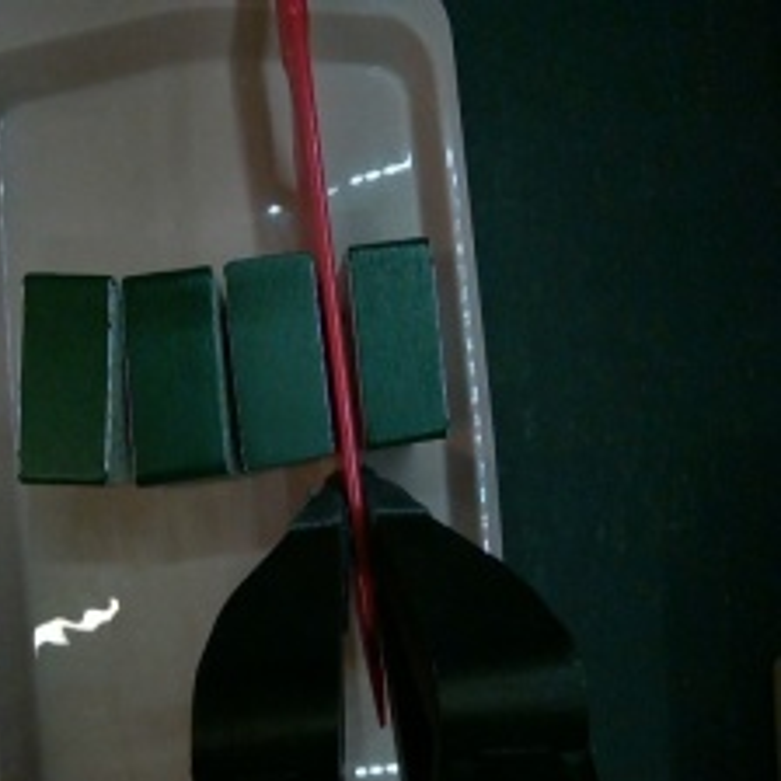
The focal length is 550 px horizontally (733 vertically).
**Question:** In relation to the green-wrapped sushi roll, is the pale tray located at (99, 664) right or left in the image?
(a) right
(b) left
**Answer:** (b)

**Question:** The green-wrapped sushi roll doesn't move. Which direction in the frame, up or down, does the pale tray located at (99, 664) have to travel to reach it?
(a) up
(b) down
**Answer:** (a)

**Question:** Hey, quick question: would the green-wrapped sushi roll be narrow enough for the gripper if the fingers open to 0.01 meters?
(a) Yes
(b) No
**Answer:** (b)

